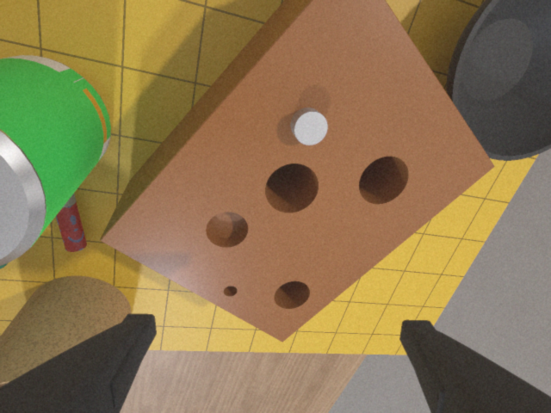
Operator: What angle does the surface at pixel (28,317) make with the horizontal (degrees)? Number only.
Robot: 87
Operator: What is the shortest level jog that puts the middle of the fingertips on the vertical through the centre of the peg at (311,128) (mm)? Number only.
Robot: 49
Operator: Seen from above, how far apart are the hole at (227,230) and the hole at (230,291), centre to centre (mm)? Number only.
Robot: 44
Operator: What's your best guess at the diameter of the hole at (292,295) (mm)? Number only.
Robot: 24
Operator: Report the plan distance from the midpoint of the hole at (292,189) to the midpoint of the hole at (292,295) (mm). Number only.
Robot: 76
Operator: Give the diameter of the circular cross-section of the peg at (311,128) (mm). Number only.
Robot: 16
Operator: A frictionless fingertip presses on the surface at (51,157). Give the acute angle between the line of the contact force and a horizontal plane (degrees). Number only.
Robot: 0
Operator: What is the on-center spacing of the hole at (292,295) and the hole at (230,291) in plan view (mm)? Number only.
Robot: 40
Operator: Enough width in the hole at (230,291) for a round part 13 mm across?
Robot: no
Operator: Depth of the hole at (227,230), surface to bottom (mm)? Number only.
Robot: 10
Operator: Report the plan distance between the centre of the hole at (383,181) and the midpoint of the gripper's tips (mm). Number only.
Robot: 75
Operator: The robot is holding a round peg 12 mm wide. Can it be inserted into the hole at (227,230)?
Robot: yes
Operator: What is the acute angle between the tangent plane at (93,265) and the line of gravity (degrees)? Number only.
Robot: 90
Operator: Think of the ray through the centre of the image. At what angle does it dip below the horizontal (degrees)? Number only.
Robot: 60
